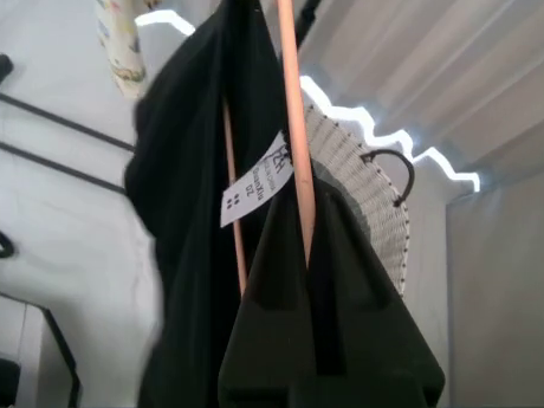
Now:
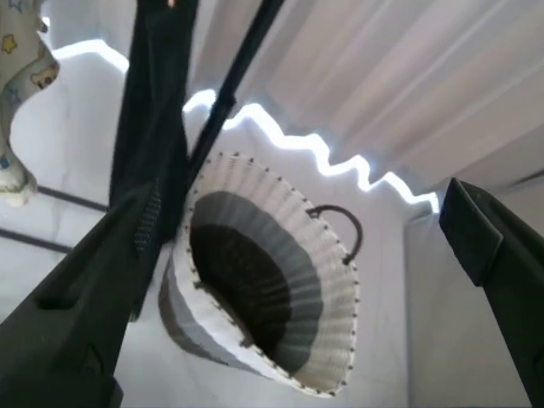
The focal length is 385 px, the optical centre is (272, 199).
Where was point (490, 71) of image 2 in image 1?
[540, 37]
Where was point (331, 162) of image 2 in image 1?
[376, 134]
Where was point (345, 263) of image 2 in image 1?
[396, 205]
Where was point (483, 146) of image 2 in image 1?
[530, 117]
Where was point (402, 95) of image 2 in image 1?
[451, 64]
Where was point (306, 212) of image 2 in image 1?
[360, 157]
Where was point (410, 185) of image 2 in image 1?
[452, 161]
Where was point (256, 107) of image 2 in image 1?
[307, 79]
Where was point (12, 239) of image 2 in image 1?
[88, 182]
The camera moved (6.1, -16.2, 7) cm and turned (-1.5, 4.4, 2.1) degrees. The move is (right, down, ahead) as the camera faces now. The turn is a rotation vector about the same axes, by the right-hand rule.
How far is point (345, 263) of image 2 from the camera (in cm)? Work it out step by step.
Same point in image 1: (396, 205)
Lens distortion: small
With the camera's turn undone = (396, 205) rotated by (1.5, -4.4, -2.1) degrees = (364, 191)
Parallax in y = 191 - 263 = -72 px
Pixels from centre = 191 - 199 = -8 px
Depth = (focal length * move down - pixels from centre * move ahead) / parallax = (385 * (-16.2) - (-8) * 7) / (-72) = (-6237 - (-56)) / (-72) = -6181 / (-72) = 85.8 cm
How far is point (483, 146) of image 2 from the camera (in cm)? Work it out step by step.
Same point in image 1: (530, 117)
Lens distortion: small
With the camera's turn undone = (530, 117) rotated by (1.5, -4.4, -2.1) degrees = (487, 102)
Parallax in y = 102 - 146 = -44 px
Pixels from centre = 102 - 199 = -97 px
Depth = (focal length * move down - pixels from centre * move ahead) / parallax = (385 * (-16.2) - (-97) * 7) / (-44) = (-6237 - (-679)) / (-44) = -5558 / (-44) = 126.3 cm
